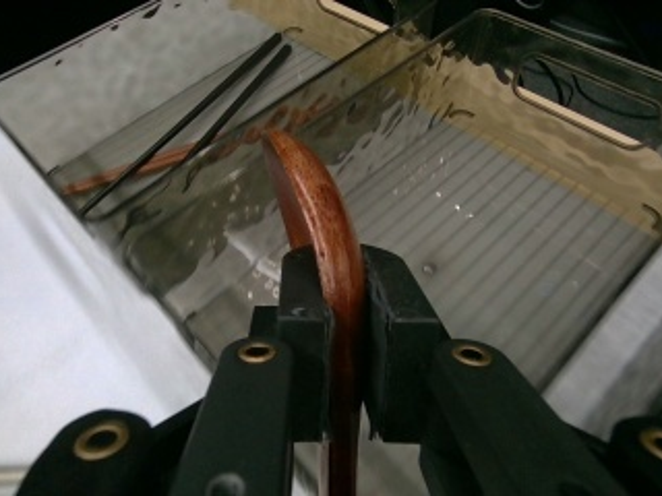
Determine whether the point at [660, 29] is located at a distance greater than 59 cm from the camera. Yes or no?

yes

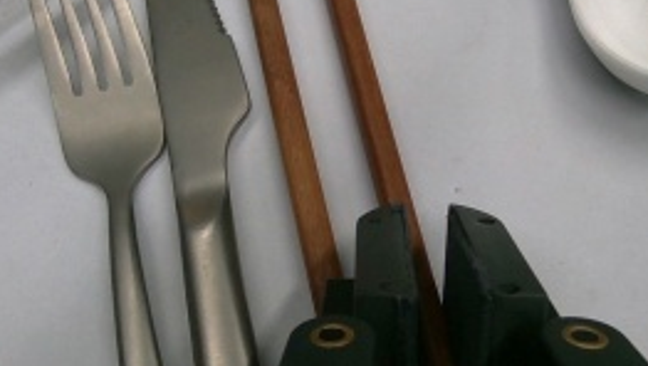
Determine whether the point at [147, 174] is located at a distance greater than 6 cm from the camera. Yes or no?

yes

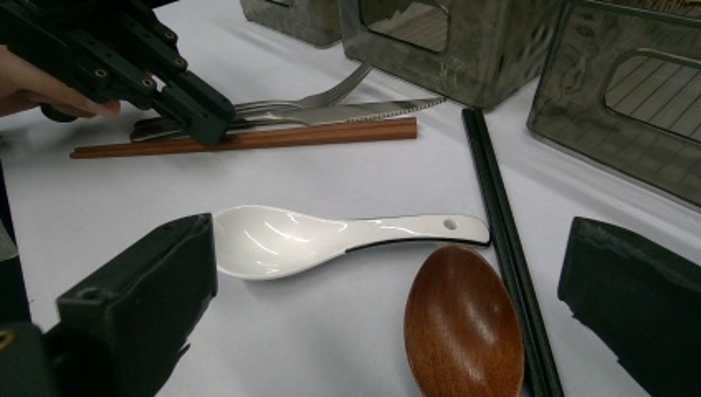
Determine whether the wooden spoon at [463, 323] is located at a distance greater than 20 cm from the camera. Yes or no?

no

